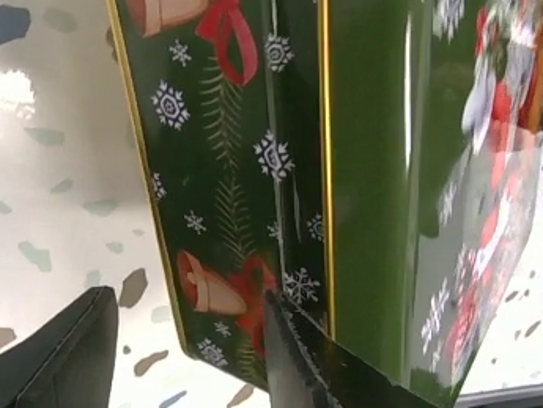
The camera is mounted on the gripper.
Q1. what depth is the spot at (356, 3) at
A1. About 11.6 centimeters.

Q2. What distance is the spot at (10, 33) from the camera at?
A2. About 18.9 centimeters.

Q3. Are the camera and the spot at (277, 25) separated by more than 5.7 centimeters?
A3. Yep.

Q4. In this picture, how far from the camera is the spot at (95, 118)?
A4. About 21.9 centimeters.

